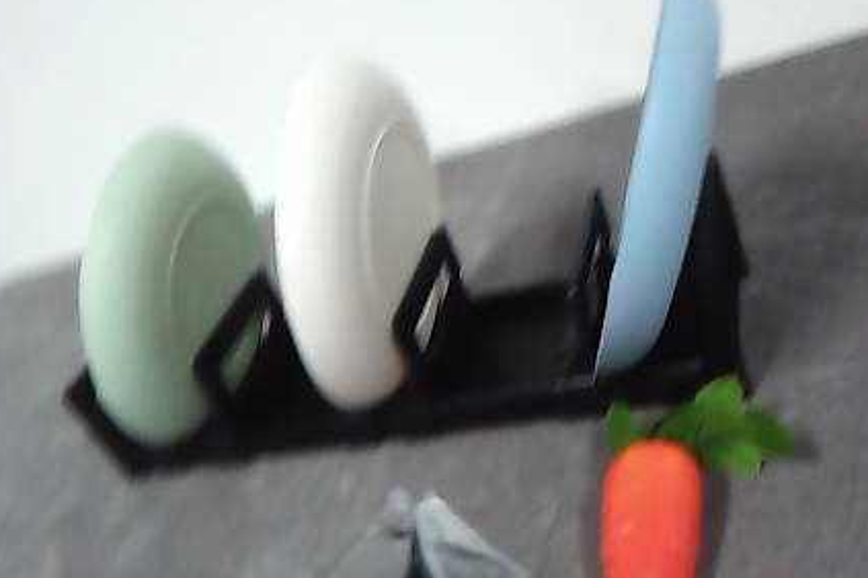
Input: Whether the plate at (175, 246) is to the gripper's right.
Output: No
Input: How much lateral travel brings the tool tip in line with the carrot at (653, 480)? Roughly is fine.
Output: Right: 10 cm
Input: How far to go forward till I'm level with the plate at (175, 246)? Roughly is fine.
Output: 39 cm
Input: How far in front of the end effector tip, along its axis, is the carrot at (653, 480)? Roughly is fine.
Output: 22 cm
